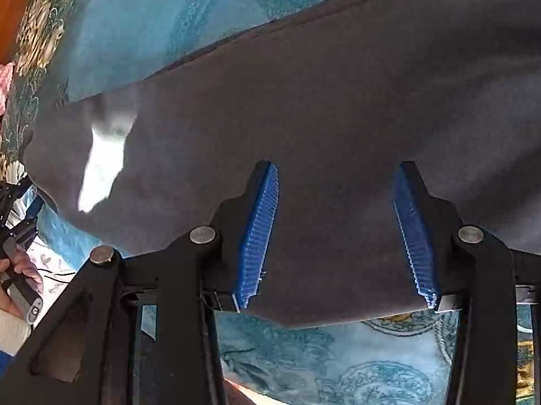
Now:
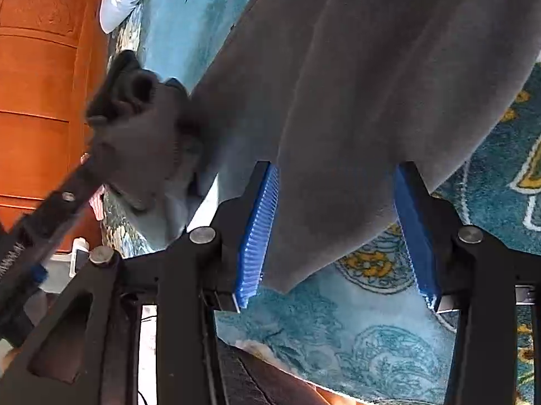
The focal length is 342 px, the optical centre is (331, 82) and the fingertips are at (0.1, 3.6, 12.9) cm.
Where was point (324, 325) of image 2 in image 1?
[314, 354]
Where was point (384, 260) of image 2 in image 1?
[405, 309]
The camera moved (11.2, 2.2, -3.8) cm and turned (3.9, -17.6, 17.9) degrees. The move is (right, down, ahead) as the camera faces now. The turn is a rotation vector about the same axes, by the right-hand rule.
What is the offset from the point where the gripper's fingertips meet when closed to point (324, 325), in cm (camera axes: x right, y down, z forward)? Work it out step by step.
Same point in image 1: (314, 354)
Lens distortion: too large to triangulate
Depth ≈ 20.5 cm
Right of the camera ≈ -0.5 cm
Down from the camera ≈ 17.9 cm
Offset = (right, down, depth) - fingertips = (-0.5, 17.9, 20.5) - (0.1, 3.6, 12.9) = (-0.6, 14.3, 7.6) cm
Is that point where the fingertips would close? no
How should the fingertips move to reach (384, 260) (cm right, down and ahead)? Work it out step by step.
Same point in image 1: (405, 309)
Lens distortion: too large to triangulate
Depth ≈ 18.2 cm
Right of the camera ≈ 3.2 cm
Down from the camera ≈ 10.6 cm
Offset = (right, down, depth) - fingertips = (3.2, 10.6, 18.2) - (0.1, 3.6, 12.9) = (3.1, 7.0, 5.3) cm
Is that point where the fingertips would close? no
